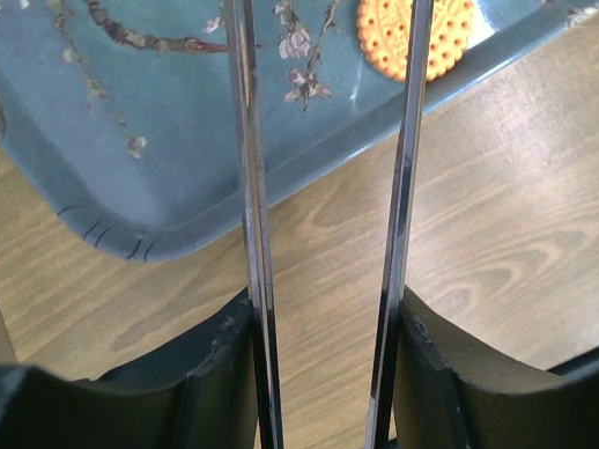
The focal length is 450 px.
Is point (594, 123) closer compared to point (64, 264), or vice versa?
point (594, 123)

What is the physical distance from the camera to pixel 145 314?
0.251m

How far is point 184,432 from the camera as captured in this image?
0.067 m

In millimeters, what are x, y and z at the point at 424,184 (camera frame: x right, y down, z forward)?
(62, -20, 219)

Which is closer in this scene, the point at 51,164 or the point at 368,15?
the point at 368,15

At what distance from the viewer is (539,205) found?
218 mm

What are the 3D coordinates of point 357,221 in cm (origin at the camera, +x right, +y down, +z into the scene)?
(3.0, -0.1, 22.7)

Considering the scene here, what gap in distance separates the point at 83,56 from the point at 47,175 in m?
0.056

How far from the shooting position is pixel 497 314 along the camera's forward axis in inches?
9.37

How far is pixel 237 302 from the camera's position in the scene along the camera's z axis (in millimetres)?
122

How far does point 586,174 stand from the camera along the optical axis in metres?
0.212

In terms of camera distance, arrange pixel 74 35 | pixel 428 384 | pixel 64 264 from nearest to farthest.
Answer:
pixel 428 384
pixel 74 35
pixel 64 264

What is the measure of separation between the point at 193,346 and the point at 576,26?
0.209m

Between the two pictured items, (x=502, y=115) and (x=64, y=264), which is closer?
(x=502, y=115)

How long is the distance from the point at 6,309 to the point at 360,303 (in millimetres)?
193

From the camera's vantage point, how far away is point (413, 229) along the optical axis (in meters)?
0.226

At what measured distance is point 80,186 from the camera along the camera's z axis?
0.734 feet

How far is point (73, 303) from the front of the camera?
25.1 centimetres

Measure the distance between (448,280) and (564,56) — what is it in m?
0.120

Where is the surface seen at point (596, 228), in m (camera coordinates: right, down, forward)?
(0.152, 0.002, 0.220)

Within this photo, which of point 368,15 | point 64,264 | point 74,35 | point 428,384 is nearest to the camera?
point 428,384

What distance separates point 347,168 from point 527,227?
0.319 feet

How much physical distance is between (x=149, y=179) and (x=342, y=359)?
0.140 metres
